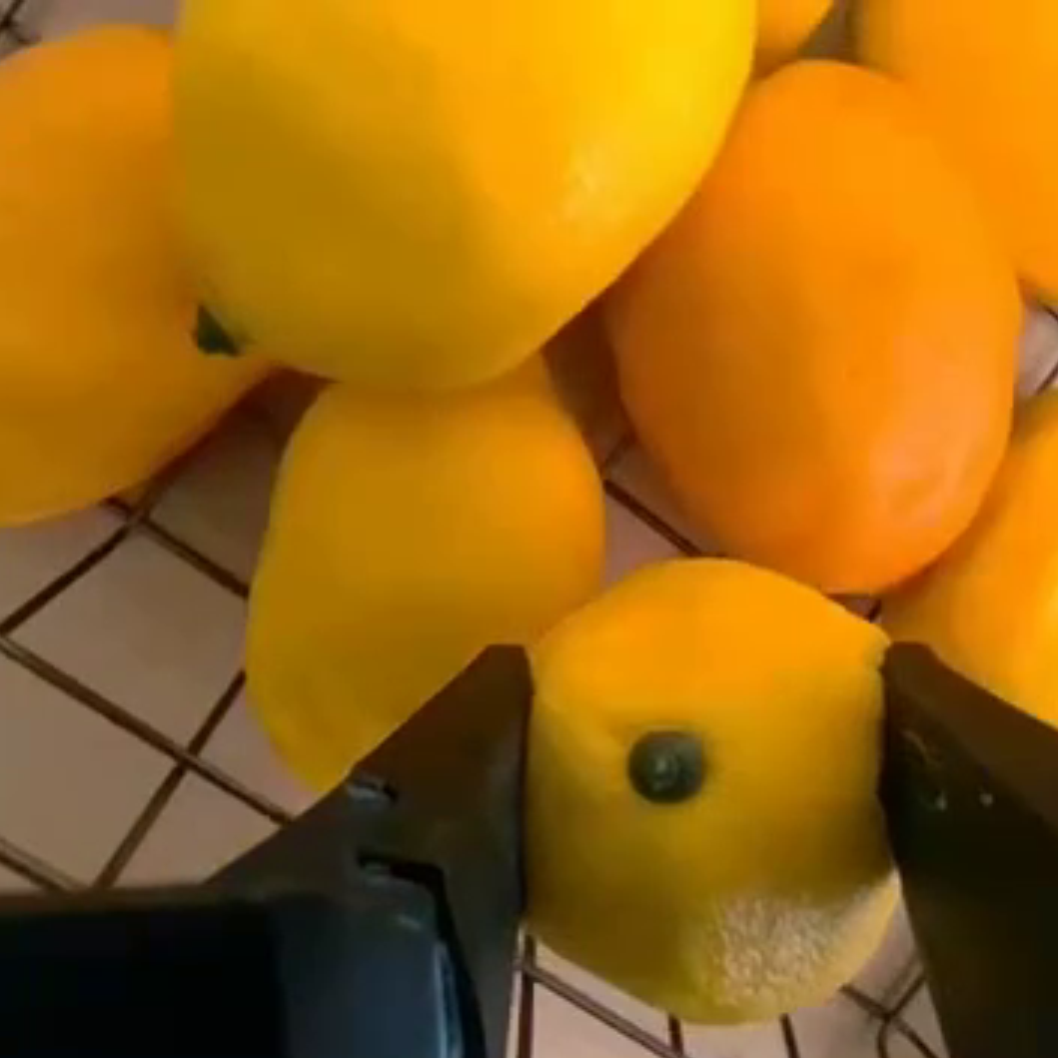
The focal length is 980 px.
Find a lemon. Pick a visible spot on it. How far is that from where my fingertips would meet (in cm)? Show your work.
Where the fingertips would meet: at (696, 702), depth ≈ 10.9 cm
Lemon: at (708, 858), depth ≈ 8.8 cm
Ahead = object depth − fingertip depth = 8.8 − 10.9 = -2.1 cm
Right of the fingertips ≈ -0.1 cm
Down from the fingertips ≈ 1.1 cm
Distance = √(ahead² + right² + down²) = √((-2.1)² + (-0.1)² + 1.1²) = 2.4 cm
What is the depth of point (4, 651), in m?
0.16
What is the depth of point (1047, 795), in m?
0.07
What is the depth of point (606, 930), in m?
0.09
